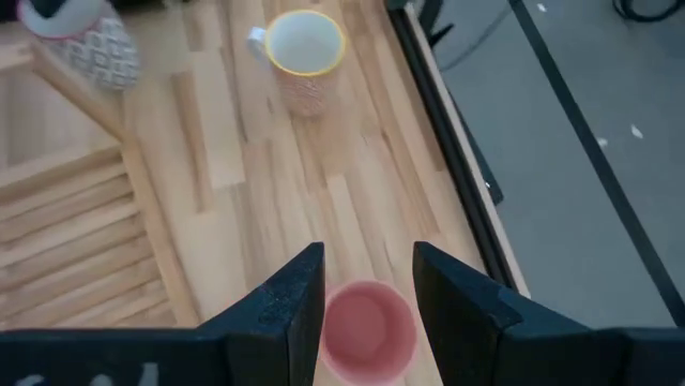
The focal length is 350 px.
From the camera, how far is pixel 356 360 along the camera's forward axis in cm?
36.0

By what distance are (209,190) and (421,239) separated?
10.54 inches

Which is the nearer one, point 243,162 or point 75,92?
point 75,92

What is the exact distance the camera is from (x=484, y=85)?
1.572m

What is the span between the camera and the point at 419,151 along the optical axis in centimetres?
46.4

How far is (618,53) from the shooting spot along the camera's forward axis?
1.682 metres

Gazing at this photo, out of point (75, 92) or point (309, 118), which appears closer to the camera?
point (75, 92)

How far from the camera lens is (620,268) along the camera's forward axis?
1372 mm

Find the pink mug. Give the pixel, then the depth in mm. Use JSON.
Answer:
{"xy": [367, 329], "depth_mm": 383}

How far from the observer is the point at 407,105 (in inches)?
19.07

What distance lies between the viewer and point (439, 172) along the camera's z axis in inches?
18.01

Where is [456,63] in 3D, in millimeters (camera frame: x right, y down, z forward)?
(533, -604, 1596)

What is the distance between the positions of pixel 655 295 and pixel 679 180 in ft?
1.750

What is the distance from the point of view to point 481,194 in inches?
17.23

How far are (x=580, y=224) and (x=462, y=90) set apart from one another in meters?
0.747

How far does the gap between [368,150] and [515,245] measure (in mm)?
1139

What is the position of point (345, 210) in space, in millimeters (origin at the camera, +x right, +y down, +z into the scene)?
(5, 20, 432)

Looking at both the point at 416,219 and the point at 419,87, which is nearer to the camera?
the point at 416,219
